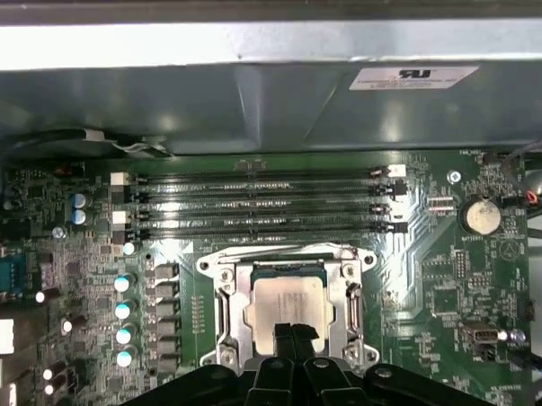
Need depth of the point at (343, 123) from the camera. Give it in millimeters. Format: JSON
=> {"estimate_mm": 148}
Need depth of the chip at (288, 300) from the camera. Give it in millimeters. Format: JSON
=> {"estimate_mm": 197}
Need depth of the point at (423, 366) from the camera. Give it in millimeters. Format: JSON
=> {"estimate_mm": 207}
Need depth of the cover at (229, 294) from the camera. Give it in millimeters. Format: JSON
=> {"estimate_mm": 201}
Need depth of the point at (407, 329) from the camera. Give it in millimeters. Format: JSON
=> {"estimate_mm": 207}
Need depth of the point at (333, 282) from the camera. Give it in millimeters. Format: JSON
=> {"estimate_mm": 199}
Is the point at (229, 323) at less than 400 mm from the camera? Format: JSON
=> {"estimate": true}
